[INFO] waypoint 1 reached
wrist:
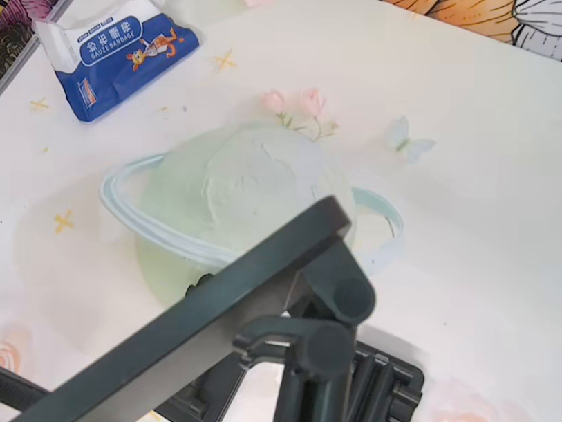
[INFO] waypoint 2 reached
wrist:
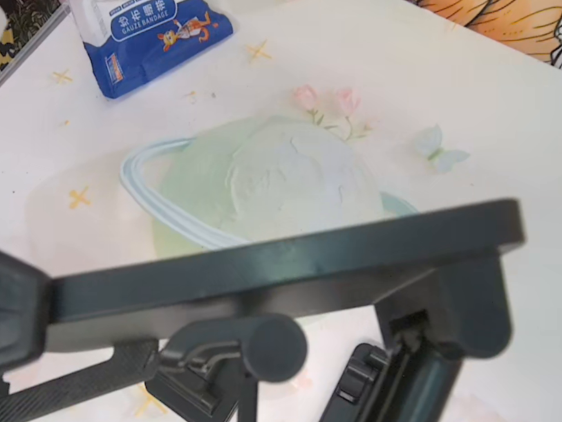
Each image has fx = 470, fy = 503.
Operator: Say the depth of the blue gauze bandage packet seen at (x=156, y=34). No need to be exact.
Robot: 46cm
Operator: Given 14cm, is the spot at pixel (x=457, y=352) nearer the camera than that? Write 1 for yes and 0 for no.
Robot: 1
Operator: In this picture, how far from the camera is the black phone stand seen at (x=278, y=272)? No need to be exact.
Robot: 9cm
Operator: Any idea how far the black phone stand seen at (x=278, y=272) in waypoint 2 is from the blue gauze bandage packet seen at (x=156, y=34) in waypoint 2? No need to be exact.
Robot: 43cm
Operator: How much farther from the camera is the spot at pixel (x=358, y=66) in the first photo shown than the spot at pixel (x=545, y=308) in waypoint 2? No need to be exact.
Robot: 11cm
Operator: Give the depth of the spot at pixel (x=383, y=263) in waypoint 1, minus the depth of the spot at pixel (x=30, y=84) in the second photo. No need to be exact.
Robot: -8cm
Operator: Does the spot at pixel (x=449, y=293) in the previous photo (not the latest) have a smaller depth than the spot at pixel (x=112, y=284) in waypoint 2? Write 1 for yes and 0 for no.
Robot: 0
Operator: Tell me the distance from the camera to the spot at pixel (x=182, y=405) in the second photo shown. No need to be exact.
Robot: 32cm
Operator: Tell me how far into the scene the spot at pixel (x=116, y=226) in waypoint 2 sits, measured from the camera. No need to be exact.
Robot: 40cm
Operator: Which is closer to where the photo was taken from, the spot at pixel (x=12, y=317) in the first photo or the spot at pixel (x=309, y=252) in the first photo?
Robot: The spot at pixel (x=309, y=252) in the first photo
